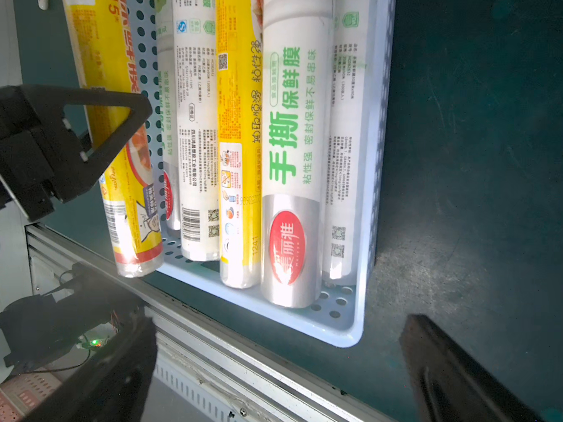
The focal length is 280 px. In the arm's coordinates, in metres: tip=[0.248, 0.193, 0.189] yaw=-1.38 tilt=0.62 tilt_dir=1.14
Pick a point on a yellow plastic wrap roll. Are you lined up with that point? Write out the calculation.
Yellow plastic wrap roll: at (101, 53)
Going straight down, the gripper lands at: (360, 244)
Offset right in the picture ≈ -0.163 m
Offset up in the picture ≈ 0.116 m
Picture right, in the arm's axes = (cos(yaw), sin(yaw)) = (cos(-1.38), sin(-1.38)) = (0.190, -0.982)
Picture up, in the arm's axes = (-sin(yaw), cos(yaw)) = (0.982, 0.190)
Move = offset right · picture right + offset up · picture up = -0.163 · (0.190, -0.982) + 0.116 · (0.982, 0.190) = (0.083, 0.182) m
Target = tip + move = (0.248, 0.193) + (0.083, 0.182) = (0.331, 0.375) m
Length of the move = √(0.083² + 0.182²) = 0.200 m
Lined up (within 0.02 m)? 0.200 ≥ 0.02, so no
